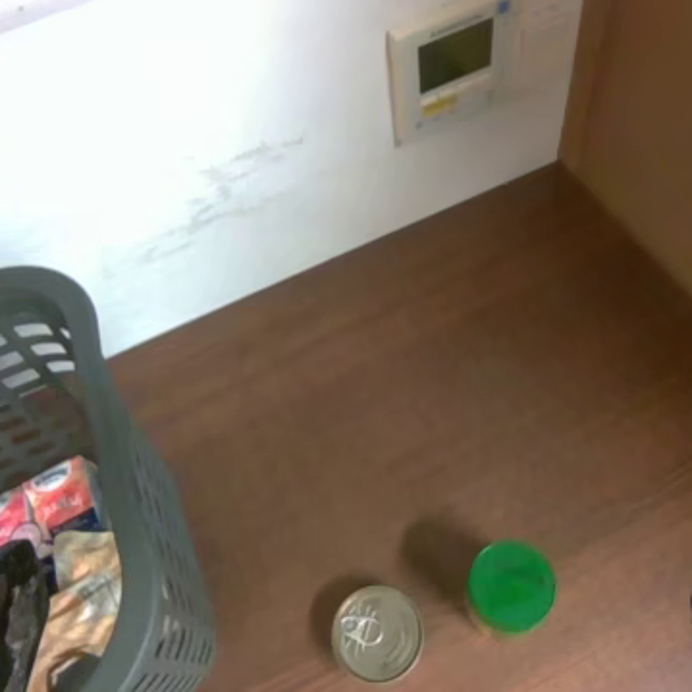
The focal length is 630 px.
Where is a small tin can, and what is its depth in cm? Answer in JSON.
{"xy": [376, 625], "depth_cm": 51.8}
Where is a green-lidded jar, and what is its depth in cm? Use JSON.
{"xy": [509, 592], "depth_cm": 47.5}
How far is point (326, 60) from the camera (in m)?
0.551
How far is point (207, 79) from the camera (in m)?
0.514
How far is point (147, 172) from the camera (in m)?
0.554
